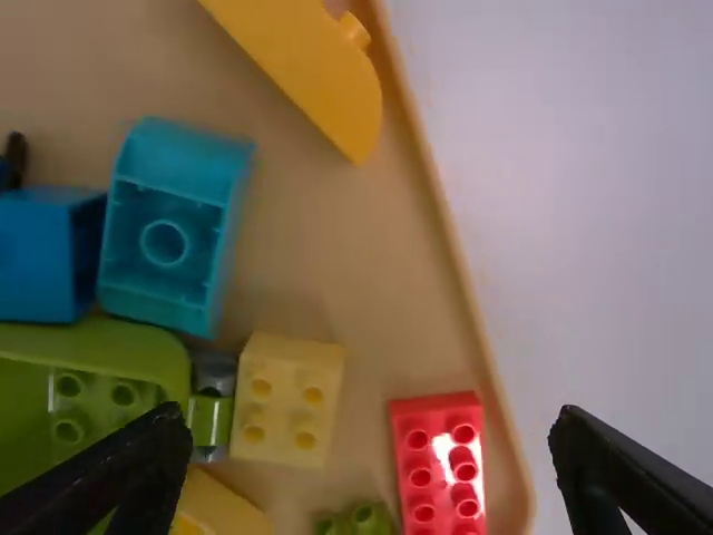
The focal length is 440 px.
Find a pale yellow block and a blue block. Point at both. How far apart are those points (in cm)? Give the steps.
Pale yellow block: at (287, 399), depth ≈ 13.8 cm
Blue block: at (39, 254), depth ≈ 11.0 cm
Gap across the image ≈ 7.4 cm
Depth gap = 13.8 - 11.0 = 2.8 cm
Straight-line distance = sqrt(gap across the image^2 + depth gap^2) = sqrt(7.4^2 + 2.8^2) = 7.9 cm
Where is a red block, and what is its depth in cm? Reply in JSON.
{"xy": [442, 459], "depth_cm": 15.8}
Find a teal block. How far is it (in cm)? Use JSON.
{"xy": [173, 223], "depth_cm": 11.9}
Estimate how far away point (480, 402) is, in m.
0.16
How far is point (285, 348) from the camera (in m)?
0.14
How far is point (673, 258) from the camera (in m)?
0.15
